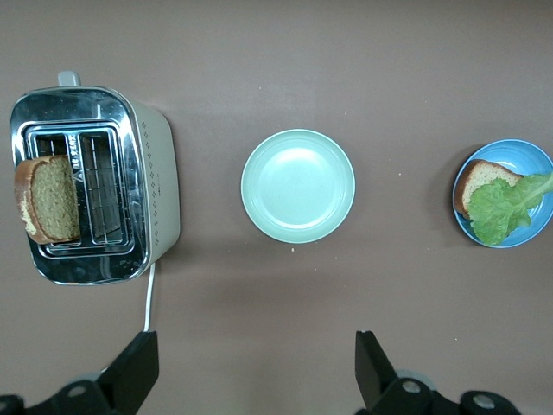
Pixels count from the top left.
Question: Determine where the bread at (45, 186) lies with respect to the gripper's fingertips, reporting x, y, z in cm with camera axes x right, y down, z forward.
Answer: (-26.1, -9.1, 22.0)

Question: what's the x/y/z offset of the toaster from the fingertips in cm? camera axes: x right, y down, z forward
Answer: (-18.8, -14.8, 24.0)

